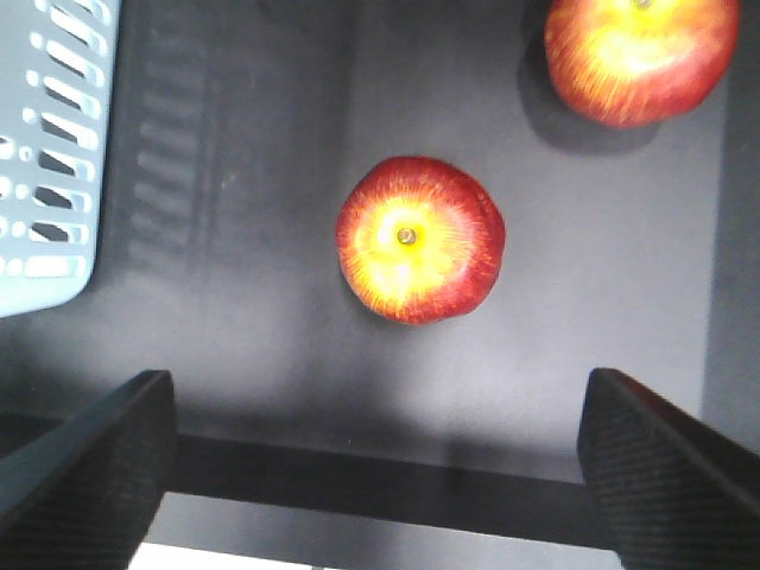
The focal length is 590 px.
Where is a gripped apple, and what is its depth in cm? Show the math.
Location: (420, 232)
Opposite edges: (345, 204), (496, 280)
Size in the image = sqrt((496 - 345)^2 + (280 - 204)^2) = 169 px
True size ≈ 7.0 cm
Depth = focal length * true size / size in the image = 590 * 7.0 / 169 = 24.4 cm
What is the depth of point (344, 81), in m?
0.317
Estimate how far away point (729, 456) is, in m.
0.085
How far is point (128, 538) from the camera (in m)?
0.099
